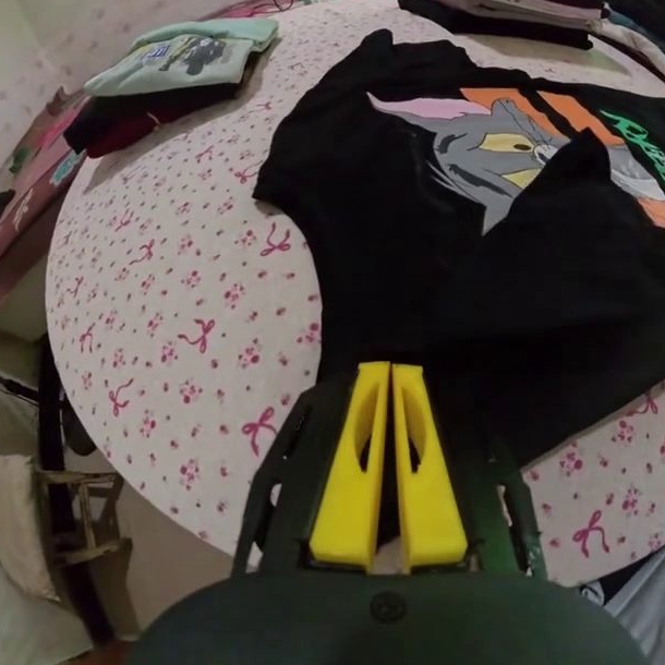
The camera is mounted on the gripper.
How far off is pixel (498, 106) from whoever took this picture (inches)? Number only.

11.0

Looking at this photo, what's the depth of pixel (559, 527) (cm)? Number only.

13.0

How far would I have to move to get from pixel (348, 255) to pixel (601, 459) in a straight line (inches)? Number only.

9.2

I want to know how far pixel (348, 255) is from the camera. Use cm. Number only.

22.7

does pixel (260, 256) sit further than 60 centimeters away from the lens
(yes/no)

no

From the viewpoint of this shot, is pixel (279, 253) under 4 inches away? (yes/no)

no

